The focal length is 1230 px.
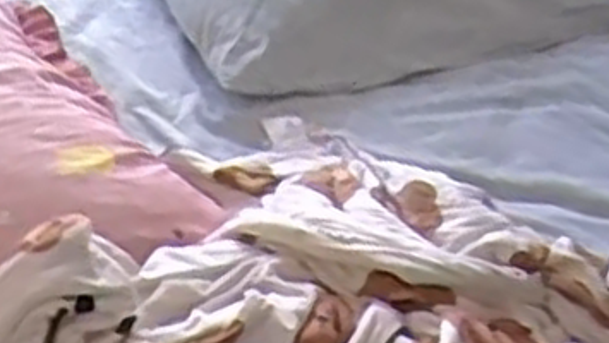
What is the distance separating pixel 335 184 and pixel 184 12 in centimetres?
56.2

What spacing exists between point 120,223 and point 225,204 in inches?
7.55

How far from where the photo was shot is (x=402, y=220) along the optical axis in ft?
4.352

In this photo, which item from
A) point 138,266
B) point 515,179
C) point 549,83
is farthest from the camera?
point 549,83

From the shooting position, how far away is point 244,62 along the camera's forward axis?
173.0 centimetres

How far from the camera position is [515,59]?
6.095 feet

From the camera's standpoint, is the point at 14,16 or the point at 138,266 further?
the point at 14,16

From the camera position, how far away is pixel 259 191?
1540 millimetres

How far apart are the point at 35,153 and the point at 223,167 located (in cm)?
25.9

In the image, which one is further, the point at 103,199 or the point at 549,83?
the point at 549,83

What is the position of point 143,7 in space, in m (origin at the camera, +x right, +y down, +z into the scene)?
(-0.257, -0.261, 1.947)

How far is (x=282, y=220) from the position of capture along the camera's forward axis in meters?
1.336

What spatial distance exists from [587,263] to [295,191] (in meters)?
0.340

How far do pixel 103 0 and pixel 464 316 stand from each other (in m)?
1.039

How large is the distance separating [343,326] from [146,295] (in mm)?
199

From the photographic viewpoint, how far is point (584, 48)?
6.220 ft

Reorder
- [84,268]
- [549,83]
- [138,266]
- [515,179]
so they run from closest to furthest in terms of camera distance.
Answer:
[84,268], [138,266], [515,179], [549,83]

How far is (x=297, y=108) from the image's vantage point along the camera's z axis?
5.680 ft

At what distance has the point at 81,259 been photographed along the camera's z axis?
1.190 metres

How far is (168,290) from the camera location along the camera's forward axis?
1.225 meters

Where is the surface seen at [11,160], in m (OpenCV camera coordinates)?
(-0.325, -0.012, 1.358)

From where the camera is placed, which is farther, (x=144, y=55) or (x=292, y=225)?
(x=144, y=55)

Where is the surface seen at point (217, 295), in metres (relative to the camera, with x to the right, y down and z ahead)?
(-0.088, 0.124, 1.229)
